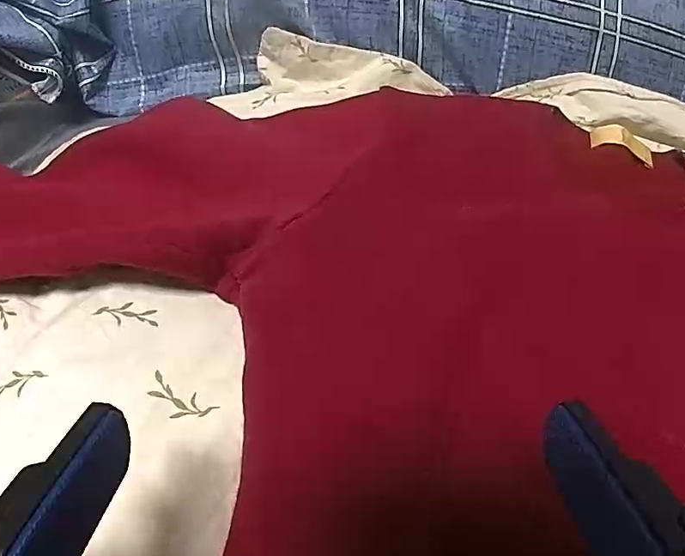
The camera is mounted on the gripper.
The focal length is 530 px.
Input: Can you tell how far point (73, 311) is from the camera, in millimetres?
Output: 204
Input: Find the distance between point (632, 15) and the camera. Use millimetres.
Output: 345
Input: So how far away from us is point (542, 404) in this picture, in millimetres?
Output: 161
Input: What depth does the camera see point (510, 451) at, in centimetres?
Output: 14.8
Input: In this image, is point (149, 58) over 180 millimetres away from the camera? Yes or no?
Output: yes
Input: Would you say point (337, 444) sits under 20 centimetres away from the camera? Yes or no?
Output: yes
